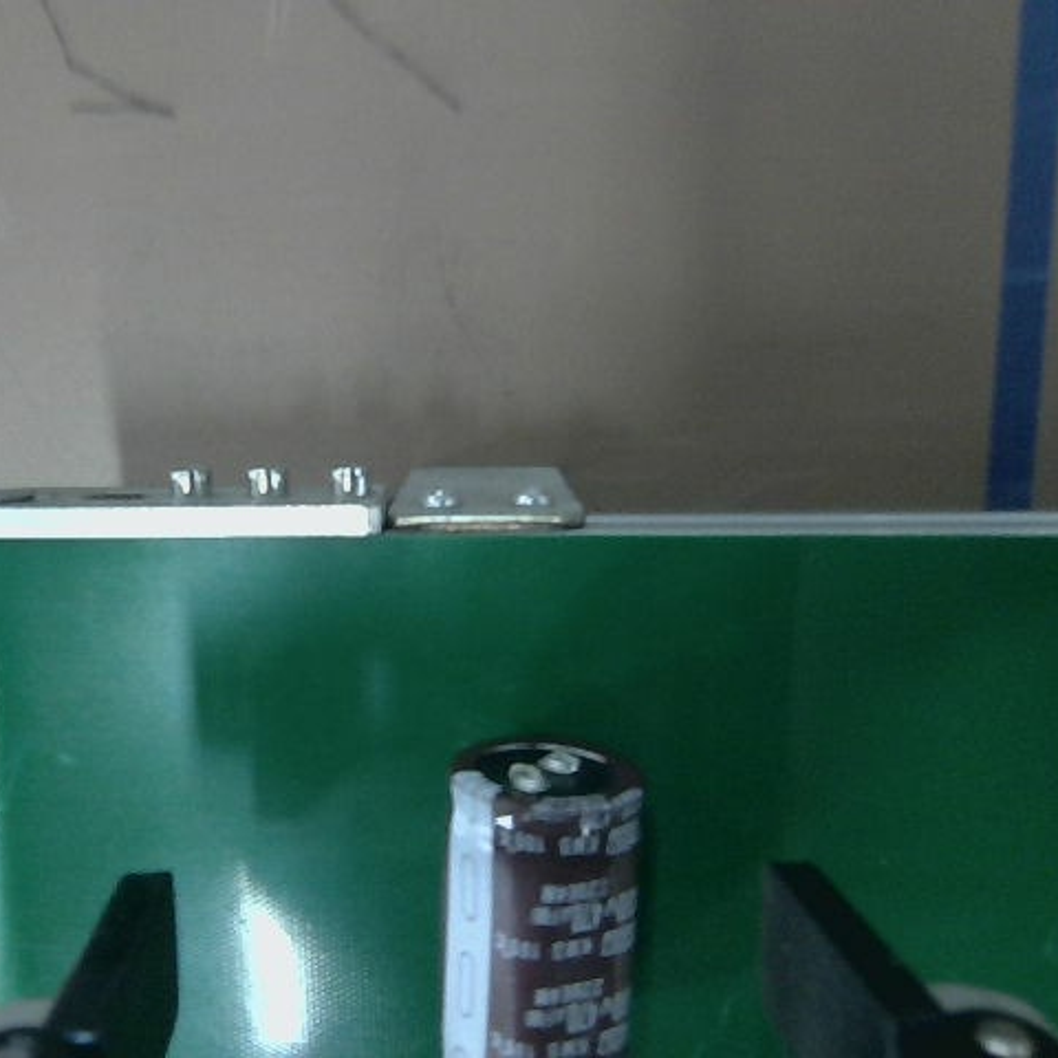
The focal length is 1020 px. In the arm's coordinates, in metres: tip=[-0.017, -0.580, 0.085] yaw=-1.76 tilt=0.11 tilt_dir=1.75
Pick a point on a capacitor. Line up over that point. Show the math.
Capacitor: pixel (543, 827)
Where the gripper would land: (460, 881)
Error right in the picture ≈ 0.013 m
Error up in the picture ≈ 0.012 m
Picture right, in the arm's axes = (cos(yaw), sin(yaw)) = (cos(-1.76), sin(-1.76)) = (-0.188, -0.982)
Picture up, in the arm's axes = (-sin(yaw), cos(yaw)) = (0.982, -0.188)
Move = error right × picture right + error up × picture up = 0.013 × (-0.188, -0.982) + 0.012 × (0.982, -0.188) = (0.009, -0.015) m
Goal = tip + move = (-0.017, -0.580) + (0.009, -0.015) = (-0.008, -0.595) m
Length of the move = √(0.009² + (-0.015)²) = 0.017 m
Lined up to begin with (within 0.02 m)? 0.017 < 0.02, so yes
